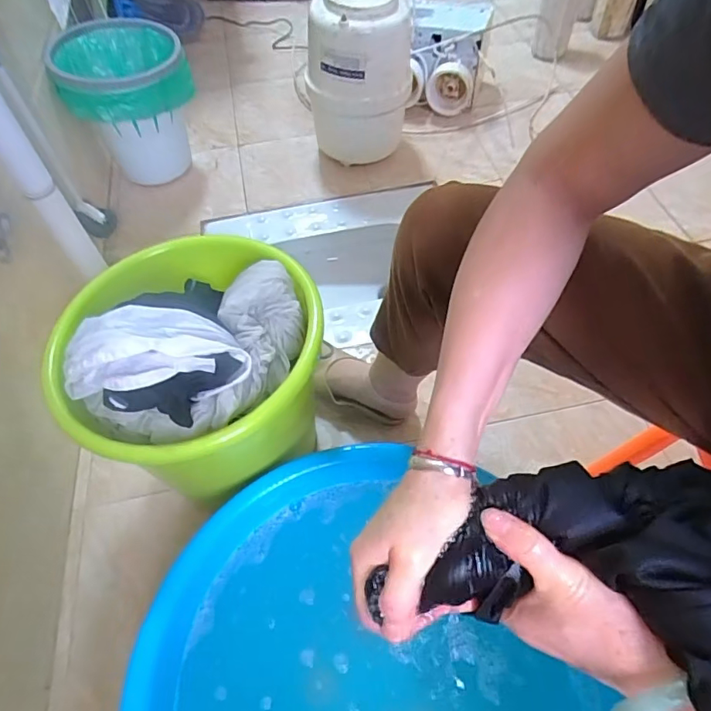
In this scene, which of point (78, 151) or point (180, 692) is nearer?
point (180, 692)

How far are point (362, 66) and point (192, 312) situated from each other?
74.1 cm

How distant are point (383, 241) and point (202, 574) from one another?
2.627 ft

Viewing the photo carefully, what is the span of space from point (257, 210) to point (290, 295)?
60.4cm

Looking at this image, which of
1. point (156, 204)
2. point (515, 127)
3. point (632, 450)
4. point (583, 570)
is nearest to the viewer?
point (583, 570)

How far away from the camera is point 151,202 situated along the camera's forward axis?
1.162 meters

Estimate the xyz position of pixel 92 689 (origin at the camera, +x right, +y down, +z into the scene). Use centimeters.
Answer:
(-33.7, 42.8, 64.0)

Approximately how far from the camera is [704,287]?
1.339 ft

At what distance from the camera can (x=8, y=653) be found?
1.919 feet

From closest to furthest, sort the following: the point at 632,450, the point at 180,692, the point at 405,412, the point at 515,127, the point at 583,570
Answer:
the point at 583,570
the point at 180,692
the point at 632,450
the point at 405,412
the point at 515,127

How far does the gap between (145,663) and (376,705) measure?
24.7 centimetres

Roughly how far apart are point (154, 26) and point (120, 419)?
93.7 cm

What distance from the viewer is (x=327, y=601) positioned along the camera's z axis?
57.5 cm

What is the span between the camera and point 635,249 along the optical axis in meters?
0.394

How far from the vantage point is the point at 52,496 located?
0.738 metres

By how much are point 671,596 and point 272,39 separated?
70.06 inches

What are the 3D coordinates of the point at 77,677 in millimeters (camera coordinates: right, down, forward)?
(-358, 415, 644)

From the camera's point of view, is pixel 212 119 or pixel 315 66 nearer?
pixel 315 66

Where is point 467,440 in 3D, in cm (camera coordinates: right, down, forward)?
(7.3, 5.5, 32.7)

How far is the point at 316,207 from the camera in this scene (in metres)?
1.161

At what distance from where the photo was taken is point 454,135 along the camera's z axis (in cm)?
130.5

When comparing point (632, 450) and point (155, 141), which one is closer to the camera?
point (632, 450)

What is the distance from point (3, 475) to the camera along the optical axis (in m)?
0.647
